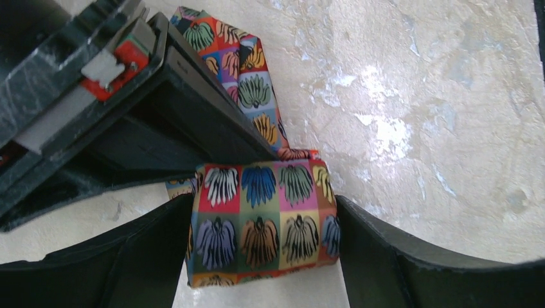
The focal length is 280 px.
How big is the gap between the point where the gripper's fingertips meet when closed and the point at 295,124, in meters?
0.049

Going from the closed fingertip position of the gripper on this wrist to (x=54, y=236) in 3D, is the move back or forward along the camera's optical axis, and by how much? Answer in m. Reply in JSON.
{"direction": "forward", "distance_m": 0.019}

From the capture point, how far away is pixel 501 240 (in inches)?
6.13

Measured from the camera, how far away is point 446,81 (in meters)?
0.160

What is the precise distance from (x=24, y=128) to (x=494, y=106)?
216mm

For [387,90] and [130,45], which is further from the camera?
[387,90]

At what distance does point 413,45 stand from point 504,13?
2.18 inches

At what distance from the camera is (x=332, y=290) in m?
0.159

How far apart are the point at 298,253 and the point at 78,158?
9.5 centimetres

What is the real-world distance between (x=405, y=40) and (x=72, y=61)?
16.4 centimetres

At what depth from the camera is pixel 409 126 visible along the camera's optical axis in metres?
0.160

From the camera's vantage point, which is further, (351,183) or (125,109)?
(351,183)

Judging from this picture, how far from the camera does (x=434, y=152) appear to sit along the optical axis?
15.9 centimetres

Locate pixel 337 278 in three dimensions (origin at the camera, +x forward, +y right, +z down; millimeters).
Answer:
(159, 35, 71)

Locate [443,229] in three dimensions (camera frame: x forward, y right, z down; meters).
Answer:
(0.157, 0.096, 0.043)

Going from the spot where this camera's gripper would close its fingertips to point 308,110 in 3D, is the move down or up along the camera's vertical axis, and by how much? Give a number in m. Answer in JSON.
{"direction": "up", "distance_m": 0.051}

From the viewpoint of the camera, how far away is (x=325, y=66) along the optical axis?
0.537 feet

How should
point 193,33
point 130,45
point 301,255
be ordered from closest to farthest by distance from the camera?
point 130,45
point 301,255
point 193,33

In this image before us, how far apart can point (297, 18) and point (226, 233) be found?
5.14 inches

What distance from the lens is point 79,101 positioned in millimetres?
81

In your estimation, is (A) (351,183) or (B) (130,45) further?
(A) (351,183)

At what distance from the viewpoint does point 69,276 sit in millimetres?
58

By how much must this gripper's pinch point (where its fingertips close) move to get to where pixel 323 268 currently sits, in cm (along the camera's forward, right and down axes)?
(1.1, 3.5, 4.1)

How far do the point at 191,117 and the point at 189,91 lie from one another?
0.014 m

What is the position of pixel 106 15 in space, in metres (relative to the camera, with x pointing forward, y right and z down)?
(0.082, -0.051, -0.042)

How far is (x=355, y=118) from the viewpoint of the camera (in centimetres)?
16.2

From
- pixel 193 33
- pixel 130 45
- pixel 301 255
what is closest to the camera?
pixel 130 45
